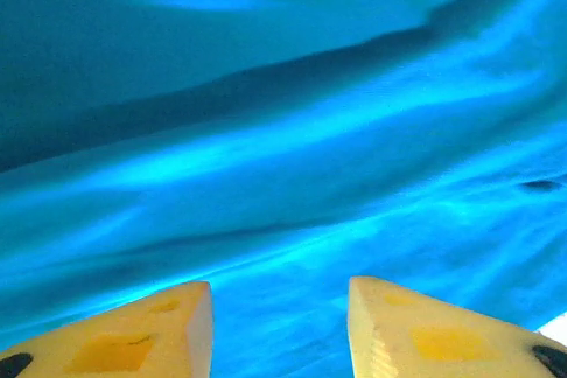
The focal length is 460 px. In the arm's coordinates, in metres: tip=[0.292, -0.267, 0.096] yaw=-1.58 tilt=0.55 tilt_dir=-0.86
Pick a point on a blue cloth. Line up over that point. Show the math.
Blue cloth: at (277, 123)
Going straight down, the gripper lands at: (195, 220)
Offset right in the image ≈ 0.028 m
Offset up in the image ≈ 0.032 m
Image right, in the arm's axes = (cos(yaw), sin(yaw)) = (cos(-1.58), sin(-1.58)) = (-0.009, -1.000)
Image up, in the arm's axes = (-sin(yaw), cos(yaw)) = (1.000, -0.009)
Move = offset right × image right + offset up × image up = 0.028 × (-0.009, -1.000) + 0.032 × (1.000, -0.009) = (0.032, -0.028) m
Target = tip + move = (0.292, -0.267) + (0.032, -0.028) = (0.324, -0.295) m
Length of the move = √(0.032² + (-0.028)²) = 0.043 m
Lined up already (within 0.02 m)? 0.043 ≥ 0.02, so no
